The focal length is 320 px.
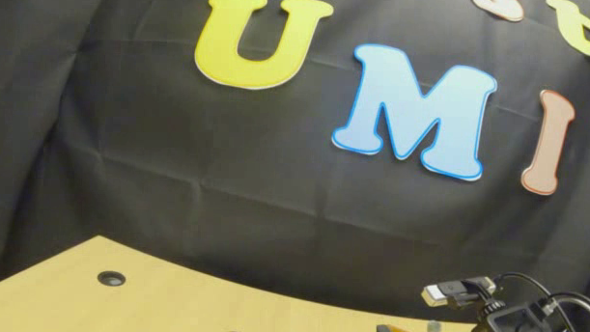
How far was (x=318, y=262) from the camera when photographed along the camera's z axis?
789mm

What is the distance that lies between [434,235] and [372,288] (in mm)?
237

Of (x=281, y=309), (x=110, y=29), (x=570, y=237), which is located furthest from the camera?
(x=110, y=29)

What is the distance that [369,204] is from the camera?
777 millimetres

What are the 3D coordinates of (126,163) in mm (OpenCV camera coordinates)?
(-519, -21, 857)

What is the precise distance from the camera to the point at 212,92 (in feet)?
2.720

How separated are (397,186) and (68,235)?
1.136 m

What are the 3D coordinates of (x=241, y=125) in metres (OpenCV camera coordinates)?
(-0.143, -0.124, 0.819)

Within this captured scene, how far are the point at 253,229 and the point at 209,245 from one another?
14.5cm

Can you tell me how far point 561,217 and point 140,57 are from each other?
1472mm

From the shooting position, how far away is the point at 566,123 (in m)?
0.703

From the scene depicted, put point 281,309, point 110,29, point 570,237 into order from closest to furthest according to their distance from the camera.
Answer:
point 281,309
point 570,237
point 110,29

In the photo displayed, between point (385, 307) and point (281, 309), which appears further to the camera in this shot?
point (385, 307)

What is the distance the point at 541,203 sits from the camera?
28.08 inches

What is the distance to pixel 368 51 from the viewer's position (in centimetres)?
79.3

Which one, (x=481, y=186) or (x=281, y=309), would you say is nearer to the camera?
(x=281, y=309)

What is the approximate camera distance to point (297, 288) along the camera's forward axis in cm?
79.3

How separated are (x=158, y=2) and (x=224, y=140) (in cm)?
64.9

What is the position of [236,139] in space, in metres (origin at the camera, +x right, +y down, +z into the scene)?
(-0.159, -0.083, 0.820)

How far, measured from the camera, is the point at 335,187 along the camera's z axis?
789 mm

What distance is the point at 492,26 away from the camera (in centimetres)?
75.0

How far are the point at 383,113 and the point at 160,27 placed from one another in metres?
0.768

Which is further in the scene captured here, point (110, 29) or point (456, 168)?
point (110, 29)
